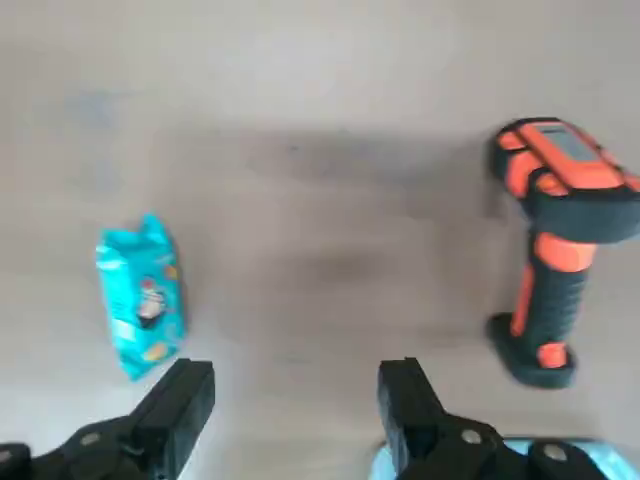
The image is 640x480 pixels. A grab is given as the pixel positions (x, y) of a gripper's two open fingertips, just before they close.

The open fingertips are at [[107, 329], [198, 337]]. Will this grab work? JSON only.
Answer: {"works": true}

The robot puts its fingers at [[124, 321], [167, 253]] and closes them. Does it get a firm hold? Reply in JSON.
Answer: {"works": false, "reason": "finger_hits_object"}

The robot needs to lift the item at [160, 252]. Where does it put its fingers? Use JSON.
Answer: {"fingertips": [[101, 296], [190, 281]]}

